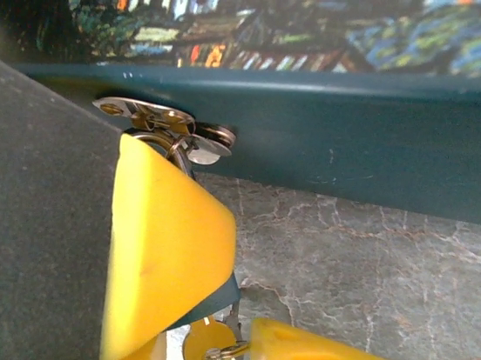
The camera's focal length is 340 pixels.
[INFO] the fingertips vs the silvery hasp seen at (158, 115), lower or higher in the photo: lower
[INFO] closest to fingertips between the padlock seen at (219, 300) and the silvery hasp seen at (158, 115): the padlock
